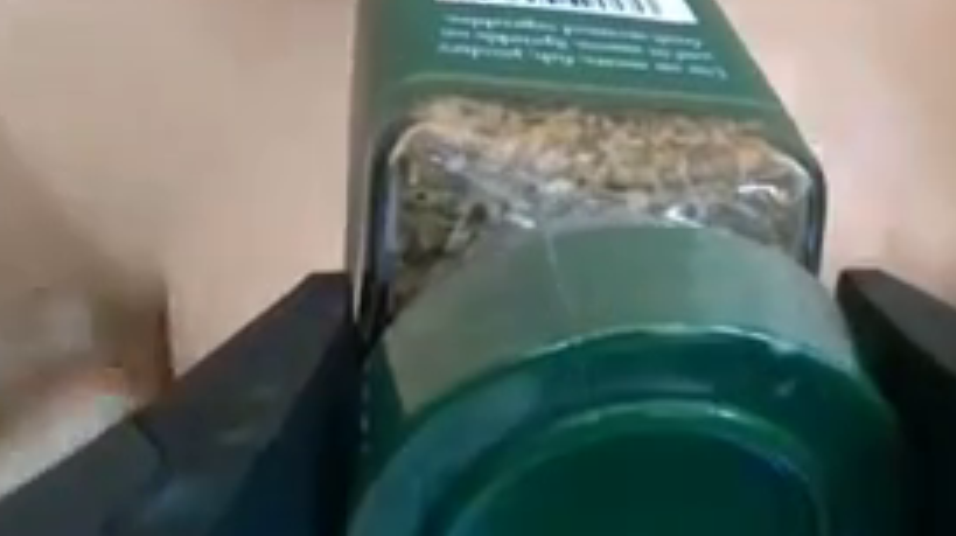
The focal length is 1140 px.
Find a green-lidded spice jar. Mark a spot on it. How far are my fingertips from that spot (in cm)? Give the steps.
Where the fingertips would meet: pixel (613, 326), depth: about 10.9 cm
Green-lidded spice jar: pixel (586, 306), depth: about 8.1 cm
Ahead = object depth - fingertip depth = 8.1 - 10.9 = -2.8 cm
Right of the fingertips: about -0.5 cm
Down from the fingertips: about -0.6 cm
Total distance = sqrt(ahead^2 + right^2 + down^2) = sqrt((-2.8)^2 + (-0.5)^2 + (-0.6)^2) = 2.9 cm
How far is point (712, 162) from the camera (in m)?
0.101
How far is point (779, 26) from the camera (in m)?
0.232
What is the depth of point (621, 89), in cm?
10.7
